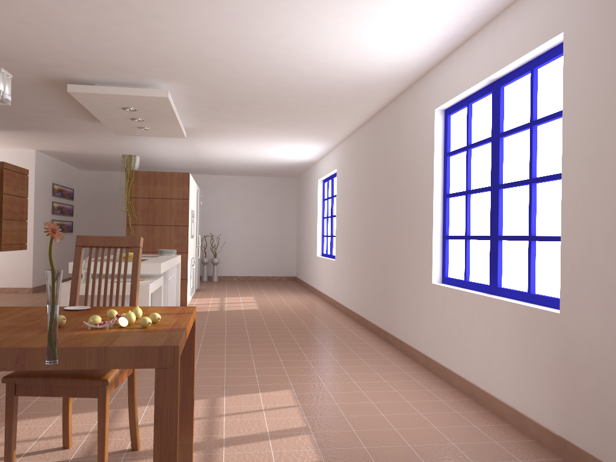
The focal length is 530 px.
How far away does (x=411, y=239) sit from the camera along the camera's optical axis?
192 inches

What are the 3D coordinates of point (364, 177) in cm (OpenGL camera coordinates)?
(70, 66, -664)

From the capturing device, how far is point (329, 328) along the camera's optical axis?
6246 mm

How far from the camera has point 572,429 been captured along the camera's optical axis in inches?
102

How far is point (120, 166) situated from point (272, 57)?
26.4 ft

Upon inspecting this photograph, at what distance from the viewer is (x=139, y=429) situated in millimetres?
2931

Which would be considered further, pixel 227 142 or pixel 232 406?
pixel 227 142

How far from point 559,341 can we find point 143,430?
7.37ft

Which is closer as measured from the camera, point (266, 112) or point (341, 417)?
point (341, 417)

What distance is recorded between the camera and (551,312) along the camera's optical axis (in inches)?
109

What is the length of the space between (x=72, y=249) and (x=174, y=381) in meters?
11.1

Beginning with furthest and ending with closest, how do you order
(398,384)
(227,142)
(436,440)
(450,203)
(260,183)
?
(260,183) → (227,142) → (450,203) → (398,384) → (436,440)

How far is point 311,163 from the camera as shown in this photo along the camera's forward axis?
1035cm

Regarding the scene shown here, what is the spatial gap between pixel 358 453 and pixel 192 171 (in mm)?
10184

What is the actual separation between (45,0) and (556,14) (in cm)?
297

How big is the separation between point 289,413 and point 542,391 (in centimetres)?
144

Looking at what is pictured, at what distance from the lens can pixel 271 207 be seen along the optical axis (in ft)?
42.3

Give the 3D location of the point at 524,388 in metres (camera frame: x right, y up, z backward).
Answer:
(1.22, -0.89, -3.00)

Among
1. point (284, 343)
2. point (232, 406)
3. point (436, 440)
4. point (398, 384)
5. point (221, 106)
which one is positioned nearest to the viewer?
point (436, 440)

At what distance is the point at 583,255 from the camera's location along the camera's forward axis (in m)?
2.53

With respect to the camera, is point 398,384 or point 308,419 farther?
point 398,384

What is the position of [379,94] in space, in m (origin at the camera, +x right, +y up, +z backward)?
(0.71, 1.35, -5.28)

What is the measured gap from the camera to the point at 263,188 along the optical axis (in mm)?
12868
